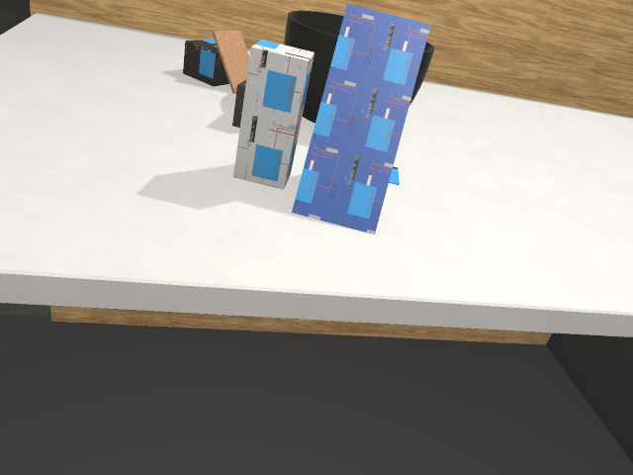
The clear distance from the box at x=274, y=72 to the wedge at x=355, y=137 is 18 mm.
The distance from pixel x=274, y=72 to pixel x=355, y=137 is 98 mm.
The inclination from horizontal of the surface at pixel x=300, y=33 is 90 degrees.
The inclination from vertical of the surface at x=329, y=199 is 30 degrees.
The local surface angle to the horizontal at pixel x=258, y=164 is 90 degrees.
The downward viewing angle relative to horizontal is 30 degrees.
